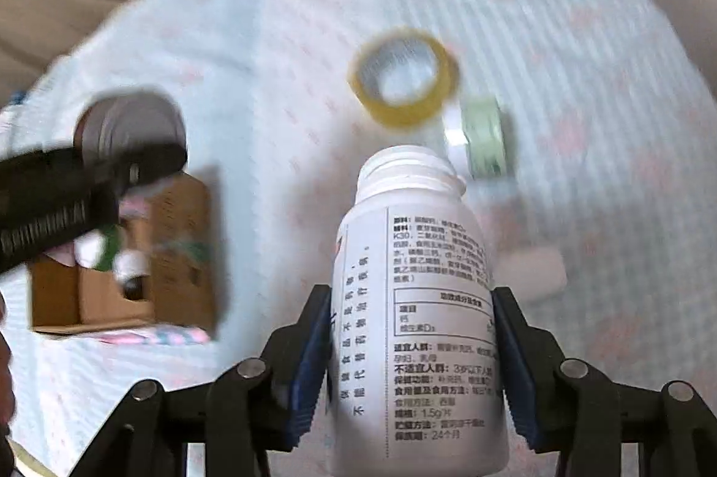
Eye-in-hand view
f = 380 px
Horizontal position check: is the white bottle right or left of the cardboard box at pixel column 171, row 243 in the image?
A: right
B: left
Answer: A
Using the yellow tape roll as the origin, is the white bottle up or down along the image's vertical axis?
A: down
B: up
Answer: A
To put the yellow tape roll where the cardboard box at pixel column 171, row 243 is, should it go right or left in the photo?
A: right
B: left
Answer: B
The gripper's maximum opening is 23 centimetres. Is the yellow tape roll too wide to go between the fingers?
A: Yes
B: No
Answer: B
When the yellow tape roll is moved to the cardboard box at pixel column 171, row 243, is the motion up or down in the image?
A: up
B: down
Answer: B
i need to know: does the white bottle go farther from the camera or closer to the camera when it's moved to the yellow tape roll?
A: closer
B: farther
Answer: B
